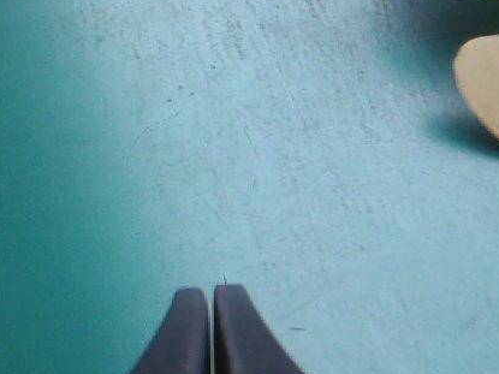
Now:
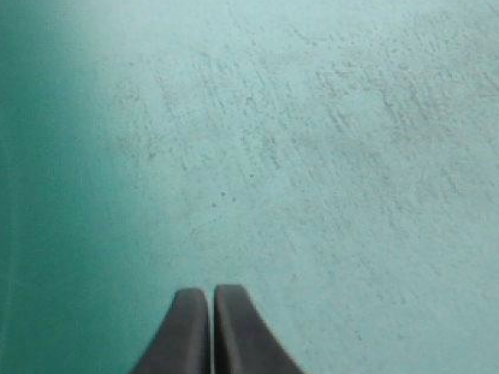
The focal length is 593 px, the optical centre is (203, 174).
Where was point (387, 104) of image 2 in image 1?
out of view
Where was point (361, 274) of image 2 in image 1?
[326, 181]
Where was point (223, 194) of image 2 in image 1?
[179, 87]
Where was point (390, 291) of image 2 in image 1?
[355, 200]
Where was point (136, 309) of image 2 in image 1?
[81, 216]
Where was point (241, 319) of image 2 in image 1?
on the gripper
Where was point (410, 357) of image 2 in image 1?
[371, 270]
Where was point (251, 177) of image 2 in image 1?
[212, 68]
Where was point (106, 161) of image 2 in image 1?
[46, 44]
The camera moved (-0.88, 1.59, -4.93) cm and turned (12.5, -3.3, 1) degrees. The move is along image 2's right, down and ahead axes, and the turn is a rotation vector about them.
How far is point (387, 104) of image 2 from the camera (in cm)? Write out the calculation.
Match in image 1: out of view, so can't triangulate
Depth ≈ 53.6 cm
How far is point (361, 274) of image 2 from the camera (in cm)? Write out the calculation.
Match in image 1: (326, 181)
Lens distortion: small
Without the rotation = (326, 181) rotated by (-12.5, 3.3, -1) degrees = (367, 311)
Shift in y = 311 - 274 = 37 px
Pixels from centre = 311 - 174 = 137 px
Depth = (focal length · move down - pixels from centre · move ahead) / shift = (593 · 1.59 - 137 · (-4.93)) / 37 = (942.87 - (-675.41)) / 37 = 1618.28 / 37 = 43.7 cm
